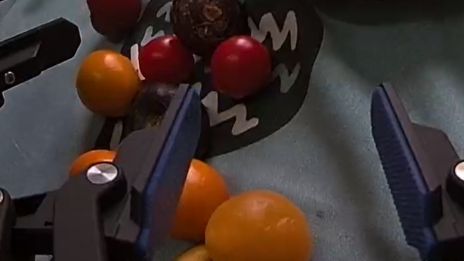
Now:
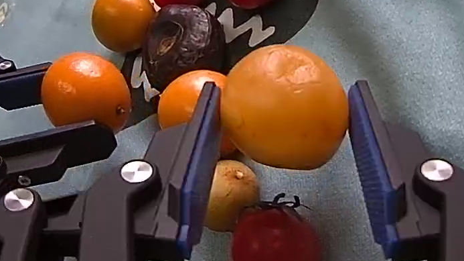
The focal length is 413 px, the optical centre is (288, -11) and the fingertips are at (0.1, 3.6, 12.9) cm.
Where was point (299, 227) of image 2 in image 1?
out of view
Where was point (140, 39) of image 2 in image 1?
[123, 109]
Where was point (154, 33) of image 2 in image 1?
[139, 109]
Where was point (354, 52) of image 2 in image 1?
[335, 156]
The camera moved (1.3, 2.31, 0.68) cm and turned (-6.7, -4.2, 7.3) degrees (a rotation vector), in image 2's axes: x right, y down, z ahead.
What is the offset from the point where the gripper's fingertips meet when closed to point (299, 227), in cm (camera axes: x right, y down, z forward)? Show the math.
Same point in image 1: out of view, so can't triangulate
Depth ≈ 11.0 cm
Right of the camera ≈ 0.3 cm
Down from the camera ≈ 7.2 cm
Offset = (right, down, depth) − fingertips = (0.3, 7.2, 11.0) − (0.1, 3.6, 12.9) = (0.2, 3.6, -1.9) cm
Between the fingers? no
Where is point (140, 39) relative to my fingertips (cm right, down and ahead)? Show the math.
Same point in image 1: (123, 109)
Lens distortion: too large to triangulate
Depth ≈ 21.0 cm
Right of the camera ≈ -8.0 cm
Down from the camera ≈ 2.7 cm
Offset = (right, down, depth) − fingertips = (-8.0, 2.7, 21.0) − (0.1, 3.6, 12.9) = (-8.1, -0.9, 8.1) cm
Between the fingers? no
